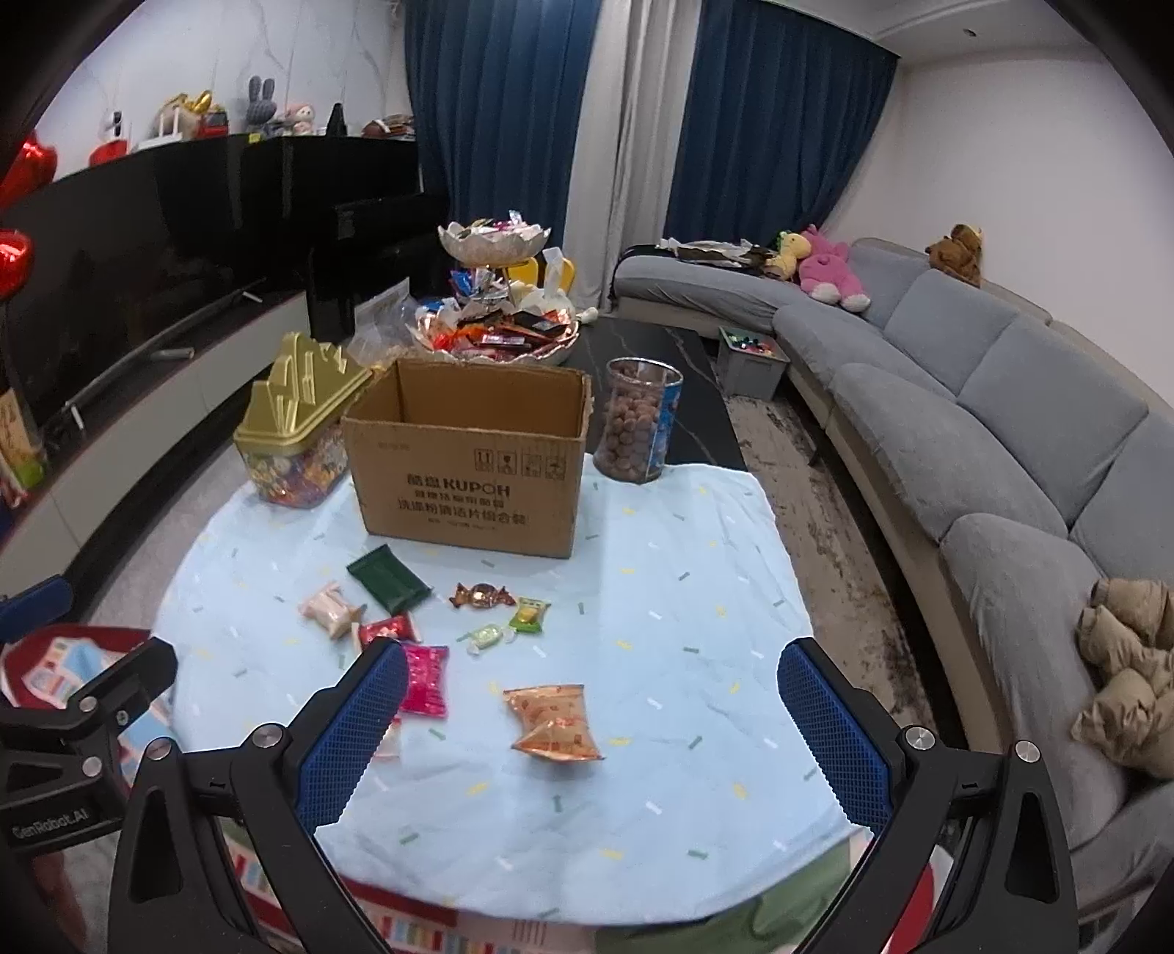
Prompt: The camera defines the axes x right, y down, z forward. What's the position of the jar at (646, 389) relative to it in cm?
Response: (6.2, -13.6, 52.0)

